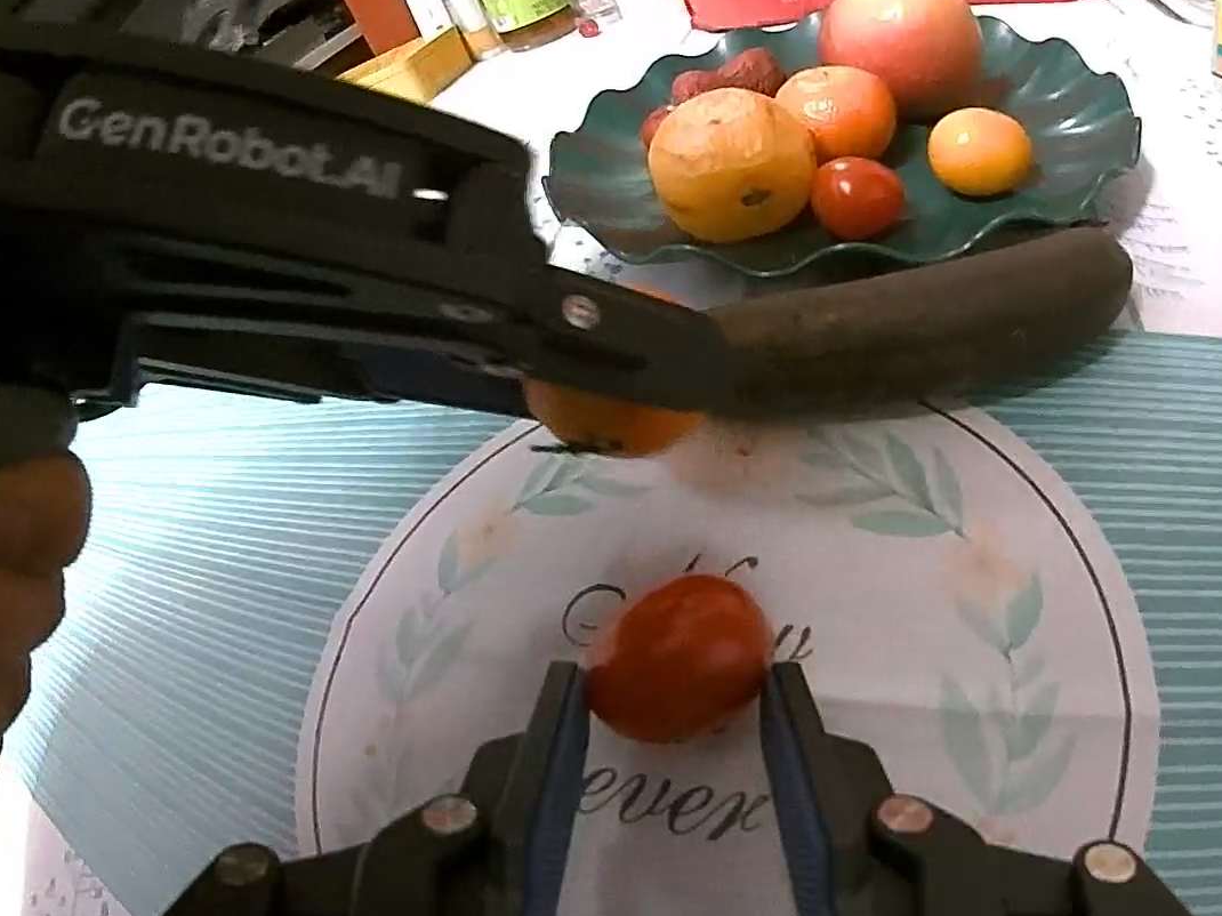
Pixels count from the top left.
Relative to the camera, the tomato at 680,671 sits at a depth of 0.115 m.
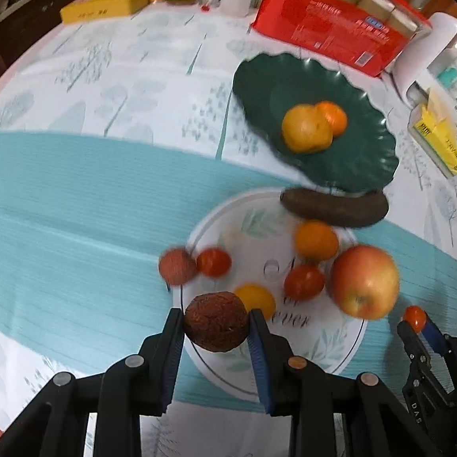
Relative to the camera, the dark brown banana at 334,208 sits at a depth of 0.203 m.
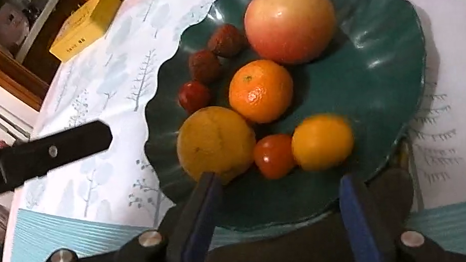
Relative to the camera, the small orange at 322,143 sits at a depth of 0.159 m.
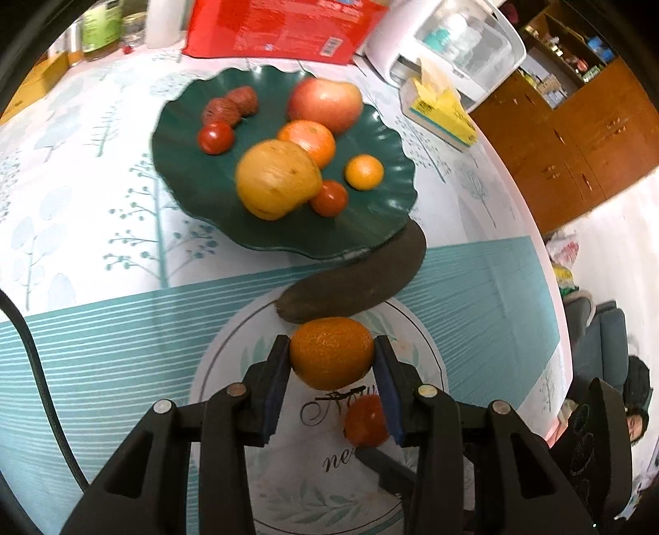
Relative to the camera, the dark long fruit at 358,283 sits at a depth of 0.155 m.
